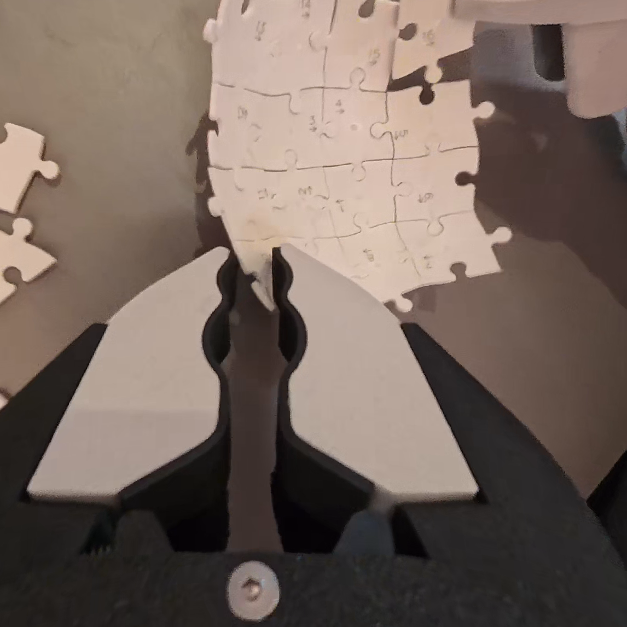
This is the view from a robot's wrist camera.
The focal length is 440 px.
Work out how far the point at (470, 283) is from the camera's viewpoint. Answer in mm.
Depth: 202 mm.
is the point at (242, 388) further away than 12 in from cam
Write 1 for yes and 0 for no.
0
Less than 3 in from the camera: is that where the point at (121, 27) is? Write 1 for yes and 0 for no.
0
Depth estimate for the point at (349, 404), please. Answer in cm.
The depth is 7.9 cm.
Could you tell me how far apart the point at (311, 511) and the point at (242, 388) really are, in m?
It comes to 0.092 m.
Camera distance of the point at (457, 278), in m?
Maybe 0.199 m.
